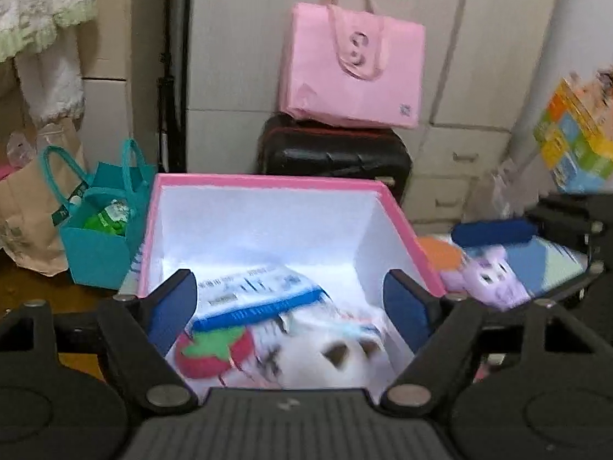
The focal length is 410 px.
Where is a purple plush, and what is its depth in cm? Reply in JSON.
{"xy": [487, 277], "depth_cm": 38.9}
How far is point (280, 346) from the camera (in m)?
0.27
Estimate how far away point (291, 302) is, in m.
0.32
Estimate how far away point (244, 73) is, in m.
0.98
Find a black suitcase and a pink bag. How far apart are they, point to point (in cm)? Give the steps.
Black suitcase: pixel (295, 148), depth ≈ 90.3 cm
Pink bag: pixel (352, 68), depth ≈ 89.2 cm
Difference across the image ≈ 22.1 cm
Depth difference = 90.3 - 89.2 = 1.1 cm
Straight-line distance = sqrt(difference across the image^2 + depth difference^2) = sqrt(22.1^2 + 1.1^2) = 22.1 cm
